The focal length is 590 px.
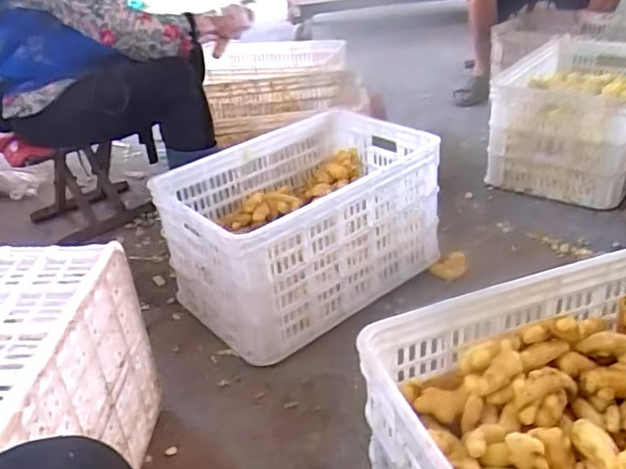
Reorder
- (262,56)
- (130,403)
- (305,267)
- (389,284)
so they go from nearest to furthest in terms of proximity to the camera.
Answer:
(130,403), (305,267), (389,284), (262,56)

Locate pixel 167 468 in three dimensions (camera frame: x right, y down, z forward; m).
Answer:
(-0.230, 0.369, 0.926)

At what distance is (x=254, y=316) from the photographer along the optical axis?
1027 millimetres

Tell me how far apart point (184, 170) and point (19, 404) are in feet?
2.291

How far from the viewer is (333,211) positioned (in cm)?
106.4

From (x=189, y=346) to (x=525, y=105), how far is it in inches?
41.61

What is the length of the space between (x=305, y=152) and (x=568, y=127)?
27.65 inches

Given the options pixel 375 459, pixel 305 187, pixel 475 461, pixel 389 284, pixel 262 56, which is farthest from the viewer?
pixel 262 56

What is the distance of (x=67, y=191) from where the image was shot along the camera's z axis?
1.645m

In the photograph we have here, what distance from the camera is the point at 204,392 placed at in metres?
1.060

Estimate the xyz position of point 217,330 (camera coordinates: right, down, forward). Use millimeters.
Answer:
(-191, 192, 1173)

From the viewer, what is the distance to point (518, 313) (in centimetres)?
82.6

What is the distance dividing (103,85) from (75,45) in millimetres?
96

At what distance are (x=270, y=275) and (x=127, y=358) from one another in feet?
0.911

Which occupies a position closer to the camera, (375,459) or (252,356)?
(375,459)

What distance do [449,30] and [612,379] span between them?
223.8 cm

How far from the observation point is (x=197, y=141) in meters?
1.435

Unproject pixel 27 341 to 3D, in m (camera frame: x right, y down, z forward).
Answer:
(-0.341, 0.128, 0.697)

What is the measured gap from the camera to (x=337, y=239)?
1113mm

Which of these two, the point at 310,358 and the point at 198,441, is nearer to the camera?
the point at 198,441

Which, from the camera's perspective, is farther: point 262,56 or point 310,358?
point 262,56

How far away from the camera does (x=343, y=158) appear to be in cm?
141.9

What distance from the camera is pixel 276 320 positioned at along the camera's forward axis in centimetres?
107.6
